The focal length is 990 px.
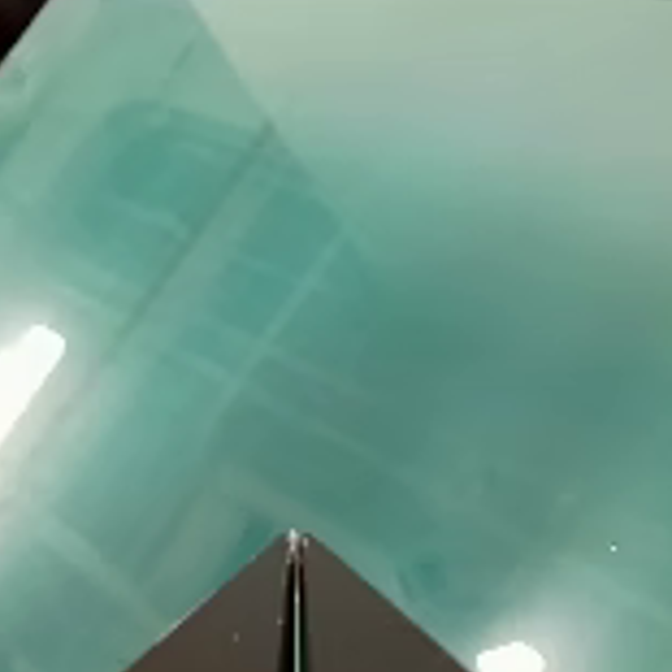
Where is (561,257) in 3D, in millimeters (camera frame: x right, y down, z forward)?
(117, -40, 537)

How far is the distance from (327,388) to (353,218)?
11.2 cm

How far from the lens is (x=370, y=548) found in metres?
0.497

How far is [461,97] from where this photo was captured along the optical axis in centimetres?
61.8

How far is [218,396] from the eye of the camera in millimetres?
578

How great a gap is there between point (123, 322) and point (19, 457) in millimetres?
109

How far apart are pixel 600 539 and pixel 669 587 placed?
3.5 cm

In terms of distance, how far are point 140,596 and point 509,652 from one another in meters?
0.204

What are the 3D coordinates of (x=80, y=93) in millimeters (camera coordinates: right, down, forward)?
(-198, -188, 769)

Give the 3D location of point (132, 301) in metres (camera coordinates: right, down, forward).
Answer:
(-0.133, -0.023, 0.642)

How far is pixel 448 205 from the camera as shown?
58.2cm

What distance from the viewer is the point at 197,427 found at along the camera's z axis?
0.573 m

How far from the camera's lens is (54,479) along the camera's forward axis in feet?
1.956

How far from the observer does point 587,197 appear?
54.9 cm

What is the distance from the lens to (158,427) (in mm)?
584

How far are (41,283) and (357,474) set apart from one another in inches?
11.57

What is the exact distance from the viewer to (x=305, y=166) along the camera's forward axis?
25.19 inches

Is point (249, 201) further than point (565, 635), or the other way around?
point (249, 201)

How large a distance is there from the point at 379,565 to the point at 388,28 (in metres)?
0.362
